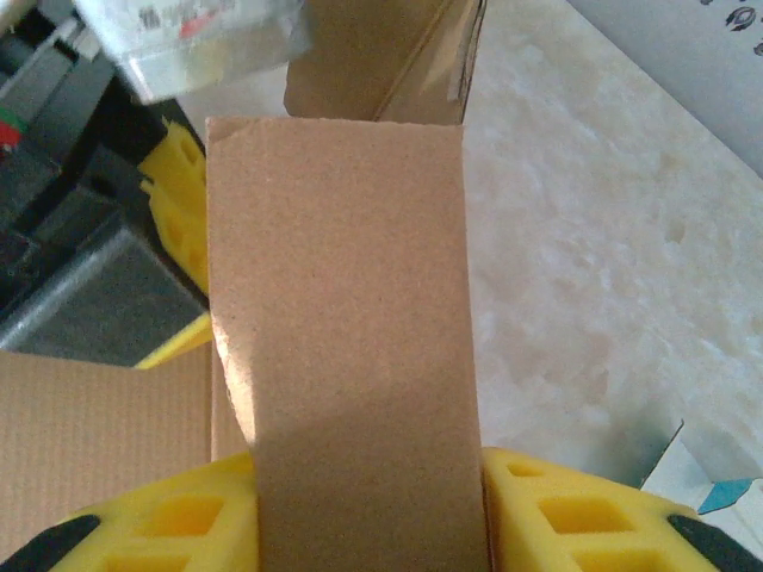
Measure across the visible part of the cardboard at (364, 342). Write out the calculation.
Actual size ≈ 3.9 cm
Endpoints: (220, 352), (470, 336)
Size in the image = √((470 − 220)² + (352 − 336)²) = 251 px
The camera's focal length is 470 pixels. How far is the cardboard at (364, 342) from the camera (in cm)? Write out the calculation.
Distance = focal length × actual size ÷ size in the image = 470 × 3.9 ÷ 251 = 7.3 cm
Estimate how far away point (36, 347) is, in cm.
12.9
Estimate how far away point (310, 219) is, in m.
0.075
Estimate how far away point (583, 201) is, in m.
0.279
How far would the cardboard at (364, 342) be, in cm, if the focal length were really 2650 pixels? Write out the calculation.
Distance = focal length × actual size ÷ size in the image = 2650 × 3.9 ÷ 251 = 41.2 cm
